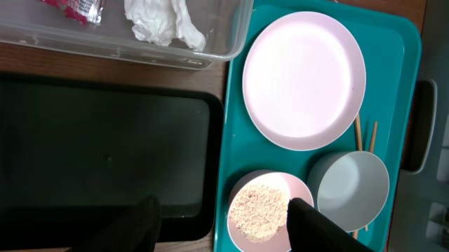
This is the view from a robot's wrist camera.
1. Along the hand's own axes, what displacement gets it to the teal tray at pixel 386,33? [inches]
Right by 9.9 in, then up by 1.9 in, then forward by 12.2 in.
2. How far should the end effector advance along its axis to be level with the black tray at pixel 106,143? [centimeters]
Roughly 17.3 cm.
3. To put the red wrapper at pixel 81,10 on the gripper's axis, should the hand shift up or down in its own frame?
Up.
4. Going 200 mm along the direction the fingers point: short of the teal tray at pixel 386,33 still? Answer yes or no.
Yes.
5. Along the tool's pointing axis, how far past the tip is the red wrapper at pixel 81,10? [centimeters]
Roughly 20.2 cm.
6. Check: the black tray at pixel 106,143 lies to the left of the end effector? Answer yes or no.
Yes.
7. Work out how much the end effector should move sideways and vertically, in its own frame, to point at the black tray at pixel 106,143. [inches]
Left by 5.8 in, then down by 2.8 in.
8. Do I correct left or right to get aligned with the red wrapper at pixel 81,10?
Left.
